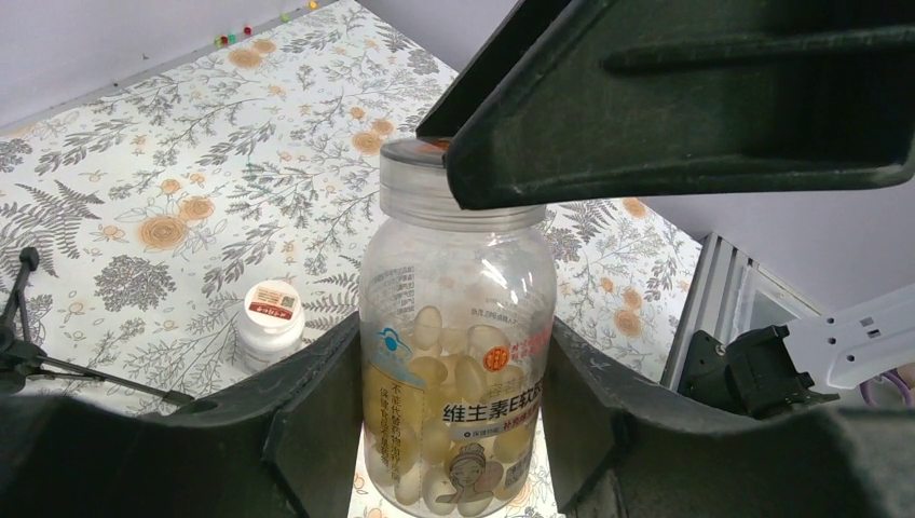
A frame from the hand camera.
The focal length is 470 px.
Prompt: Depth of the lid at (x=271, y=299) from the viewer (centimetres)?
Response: about 34.1 centimetres

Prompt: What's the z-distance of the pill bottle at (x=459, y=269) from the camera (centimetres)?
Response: about 9.9 centimetres

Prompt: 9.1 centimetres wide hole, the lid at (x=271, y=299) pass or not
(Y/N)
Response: Y

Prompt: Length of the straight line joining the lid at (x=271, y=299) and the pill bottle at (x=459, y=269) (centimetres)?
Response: about 27.9 centimetres

